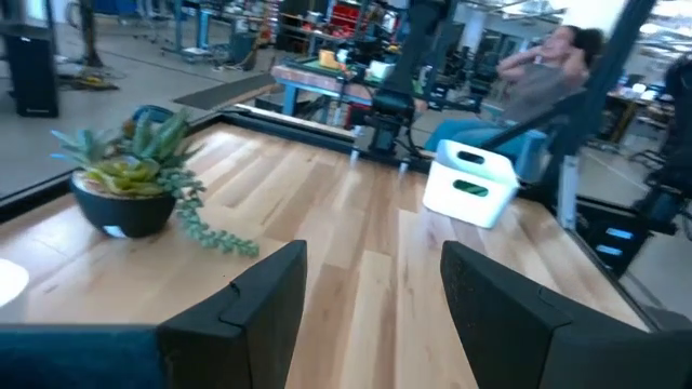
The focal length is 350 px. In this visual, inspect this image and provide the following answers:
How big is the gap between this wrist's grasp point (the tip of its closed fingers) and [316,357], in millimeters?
217

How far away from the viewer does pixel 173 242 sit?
0.383m

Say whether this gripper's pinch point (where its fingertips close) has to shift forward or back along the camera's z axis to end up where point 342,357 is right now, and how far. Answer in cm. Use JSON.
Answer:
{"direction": "forward", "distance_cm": 18.7}

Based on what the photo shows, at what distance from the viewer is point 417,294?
0.392 meters

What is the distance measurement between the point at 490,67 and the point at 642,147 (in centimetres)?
447.7

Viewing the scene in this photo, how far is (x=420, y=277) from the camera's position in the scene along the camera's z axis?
42.2 centimetres

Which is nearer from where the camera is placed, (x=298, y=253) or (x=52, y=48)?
(x=298, y=253)

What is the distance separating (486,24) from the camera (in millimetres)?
3585

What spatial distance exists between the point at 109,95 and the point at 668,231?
4.471 meters

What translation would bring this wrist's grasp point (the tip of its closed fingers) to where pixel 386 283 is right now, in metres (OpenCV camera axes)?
(0.033, 0.079, 0.288)

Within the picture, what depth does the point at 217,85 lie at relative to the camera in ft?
14.958

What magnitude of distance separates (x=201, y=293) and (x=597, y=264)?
0.578 metres

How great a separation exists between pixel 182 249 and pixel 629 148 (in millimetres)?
5989

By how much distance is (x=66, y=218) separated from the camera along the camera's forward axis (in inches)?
14.86

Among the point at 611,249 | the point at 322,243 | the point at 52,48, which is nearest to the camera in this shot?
the point at 322,243

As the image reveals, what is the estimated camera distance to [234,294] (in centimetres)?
7.0

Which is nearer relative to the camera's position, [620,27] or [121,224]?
[121,224]

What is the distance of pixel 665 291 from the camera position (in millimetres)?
2334

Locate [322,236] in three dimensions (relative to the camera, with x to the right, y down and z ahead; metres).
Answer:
(-0.033, 0.050, 0.458)

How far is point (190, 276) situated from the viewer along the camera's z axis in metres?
0.344

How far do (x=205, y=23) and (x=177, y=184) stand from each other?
548.4 cm

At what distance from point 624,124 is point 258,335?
6.001 m

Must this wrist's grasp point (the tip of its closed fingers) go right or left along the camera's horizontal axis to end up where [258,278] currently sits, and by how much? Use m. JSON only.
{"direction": "left", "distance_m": 0.030}

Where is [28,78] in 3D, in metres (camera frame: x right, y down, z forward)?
(-2.551, -0.953, 2.771)

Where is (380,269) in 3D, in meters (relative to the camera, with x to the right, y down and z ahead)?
(0.038, 0.086, 0.419)

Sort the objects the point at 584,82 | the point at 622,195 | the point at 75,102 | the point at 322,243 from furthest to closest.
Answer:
1. the point at 622,195
2. the point at 75,102
3. the point at 584,82
4. the point at 322,243

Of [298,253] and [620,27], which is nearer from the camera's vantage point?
[298,253]
